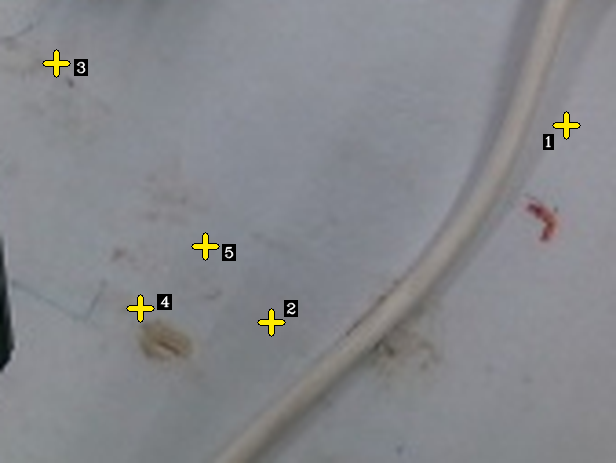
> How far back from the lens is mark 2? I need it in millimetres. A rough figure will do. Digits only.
230
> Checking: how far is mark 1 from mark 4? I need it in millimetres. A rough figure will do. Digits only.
132
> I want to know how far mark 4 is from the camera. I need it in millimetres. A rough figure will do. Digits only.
230
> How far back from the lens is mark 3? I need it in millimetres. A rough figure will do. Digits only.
226
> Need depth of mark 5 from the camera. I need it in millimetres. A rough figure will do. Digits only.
229
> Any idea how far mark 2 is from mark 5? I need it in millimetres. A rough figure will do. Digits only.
29
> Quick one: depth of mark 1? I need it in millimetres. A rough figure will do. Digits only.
224
